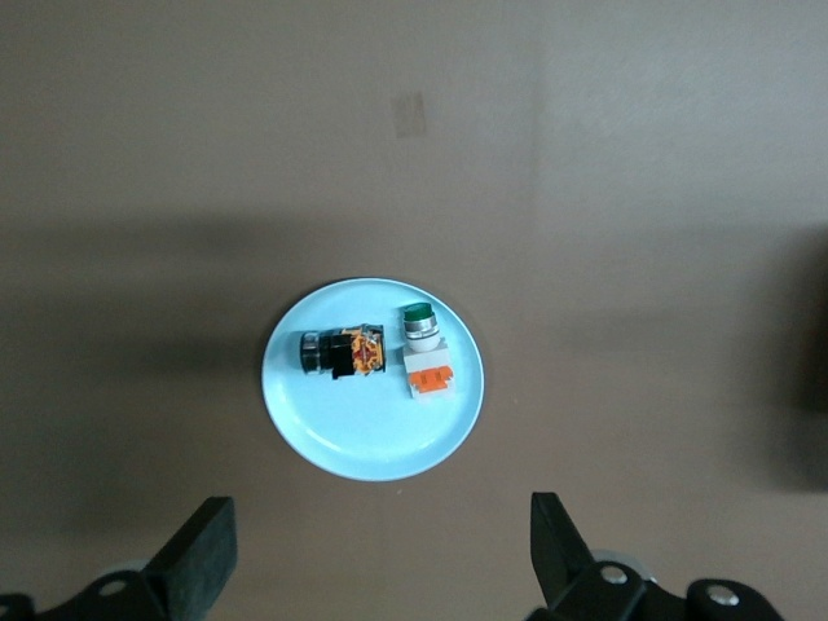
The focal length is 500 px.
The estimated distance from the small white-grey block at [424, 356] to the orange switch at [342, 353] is 6.5 centimeters.
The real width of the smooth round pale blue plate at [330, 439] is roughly 18.5 centimeters.
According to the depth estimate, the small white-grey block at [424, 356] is 39.5 centimeters from the camera.
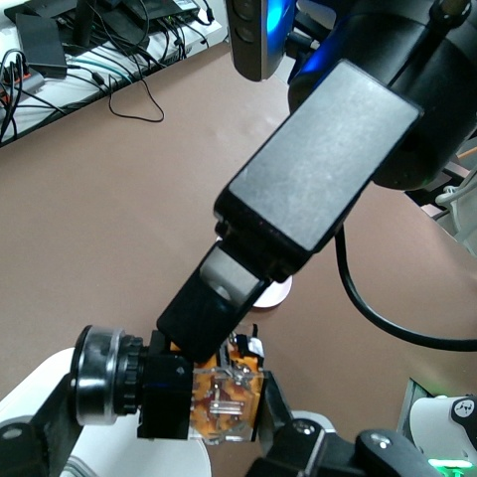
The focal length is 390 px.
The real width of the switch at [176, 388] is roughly 1.6 centimeters.
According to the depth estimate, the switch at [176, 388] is 12.7 centimeters from the camera.
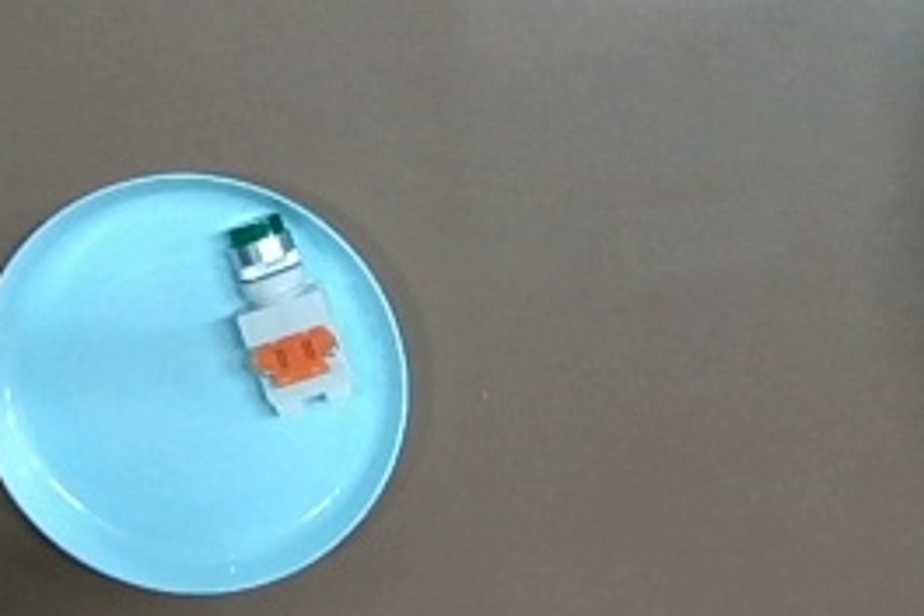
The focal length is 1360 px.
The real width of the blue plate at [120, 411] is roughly 18.6 centimeters.
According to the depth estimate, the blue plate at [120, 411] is 59.0 centimeters from the camera.
